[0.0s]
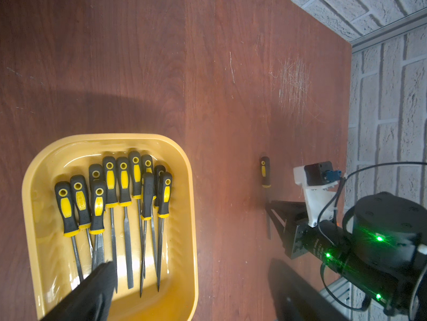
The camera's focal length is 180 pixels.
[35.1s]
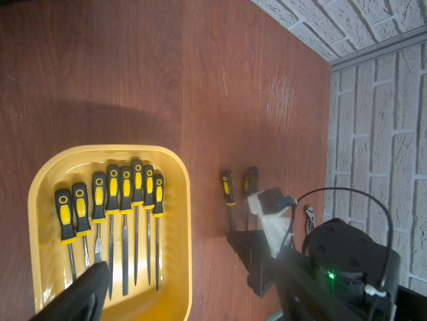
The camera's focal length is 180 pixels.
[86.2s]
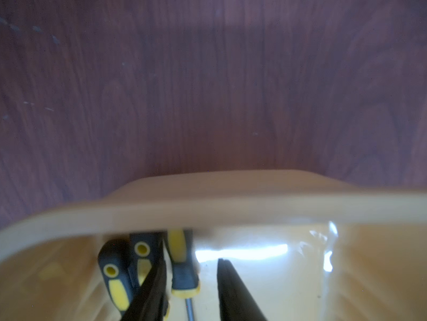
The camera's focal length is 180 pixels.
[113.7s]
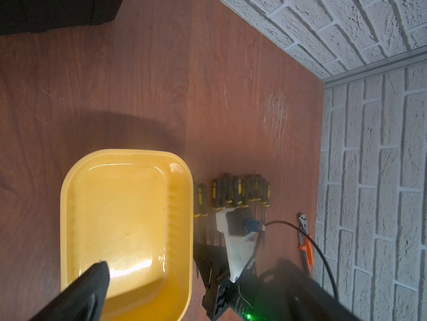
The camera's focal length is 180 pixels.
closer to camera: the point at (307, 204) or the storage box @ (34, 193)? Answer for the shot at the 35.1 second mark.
That's the storage box @ (34, 193).

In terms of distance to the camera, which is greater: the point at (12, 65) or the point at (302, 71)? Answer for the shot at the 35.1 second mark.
Probably the point at (302, 71).

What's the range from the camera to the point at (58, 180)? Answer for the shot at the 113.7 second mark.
It's roughly 213 millimeters from the lens.

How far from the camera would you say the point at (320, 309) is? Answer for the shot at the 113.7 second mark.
Maybe 68 millimeters.

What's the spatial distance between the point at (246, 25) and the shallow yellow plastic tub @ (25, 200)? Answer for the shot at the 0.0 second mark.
They're about 430 millimeters apart.

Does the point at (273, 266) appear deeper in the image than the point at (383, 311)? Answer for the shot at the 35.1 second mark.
Yep.

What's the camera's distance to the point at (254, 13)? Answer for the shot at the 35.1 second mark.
Looks like 428 millimeters.

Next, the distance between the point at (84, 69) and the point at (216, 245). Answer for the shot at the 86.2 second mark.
Estimated: 117 millimeters.

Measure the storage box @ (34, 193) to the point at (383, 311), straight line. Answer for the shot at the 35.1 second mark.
Estimated: 344 millimeters.

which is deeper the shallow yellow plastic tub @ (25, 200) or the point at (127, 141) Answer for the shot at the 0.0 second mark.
The point at (127, 141) is deeper.

